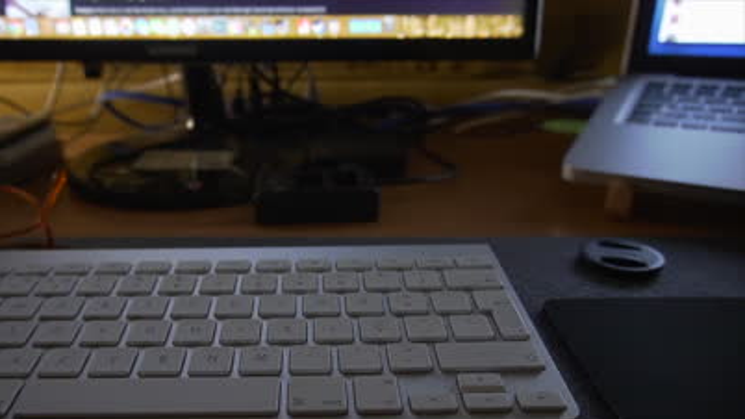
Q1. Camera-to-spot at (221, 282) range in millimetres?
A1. Approx. 347 millimetres

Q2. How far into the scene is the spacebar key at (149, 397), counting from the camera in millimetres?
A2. Approx. 284 millimetres

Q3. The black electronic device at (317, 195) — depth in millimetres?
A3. Approx. 435 millimetres

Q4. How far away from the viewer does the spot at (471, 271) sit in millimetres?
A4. Approx. 353 millimetres

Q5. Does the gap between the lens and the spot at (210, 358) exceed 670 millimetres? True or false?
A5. False

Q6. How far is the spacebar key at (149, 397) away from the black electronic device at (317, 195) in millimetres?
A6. Approx. 184 millimetres

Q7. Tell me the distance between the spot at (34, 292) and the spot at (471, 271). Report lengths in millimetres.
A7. Approx. 194 millimetres

